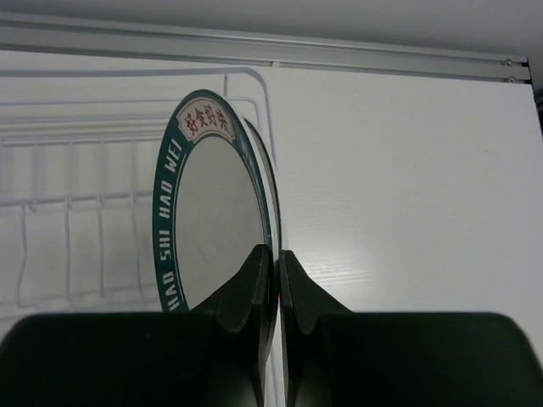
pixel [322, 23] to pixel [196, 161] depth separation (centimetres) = 25.5
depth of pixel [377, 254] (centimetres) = 39.6
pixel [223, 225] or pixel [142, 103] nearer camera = pixel [223, 225]
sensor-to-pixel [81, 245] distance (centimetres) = 33.8
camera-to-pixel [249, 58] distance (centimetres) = 42.0
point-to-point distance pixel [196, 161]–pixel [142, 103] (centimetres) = 24.2
